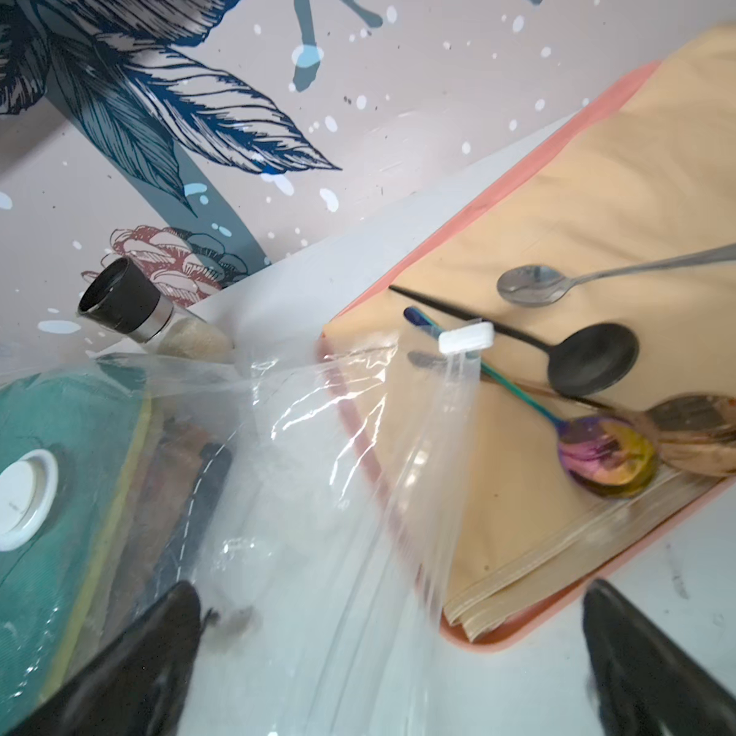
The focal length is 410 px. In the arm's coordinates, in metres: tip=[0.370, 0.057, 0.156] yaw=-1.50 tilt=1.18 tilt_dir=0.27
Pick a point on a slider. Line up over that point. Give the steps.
Slider: at (465, 336)
Spot straight below the gripper: (517, 659)
Gap right in the image: about 0.009 m, after correcting for the viewing angle (in raw pixels, the point is left of the landing spot)
Gap up in the image: about 0.140 m
Image right, in the arm's axes = (cos(yaw), sin(yaw)) = (cos(-1.50), sin(-1.50)) = (0.071, -0.997)
Image up, in the arm's axes = (-sin(yaw), cos(yaw)) = (0.997, 0.071)
Move = gap right * image right + gap up * image up = 0.009 * (0.071, -0.997) + 0.140 * (0.997, 0.071) = (0.140, 0.001) m
New position = tip + move = (0.370, 0.057) + (0.140, 0.001) = (0.510, 0.058) m
Distance to move = sqrt(0.140^2 + 0.001^2) = 0.140 m
Lined up to begin with (within 0.02 m)? 0.140 >= 0.02, so no
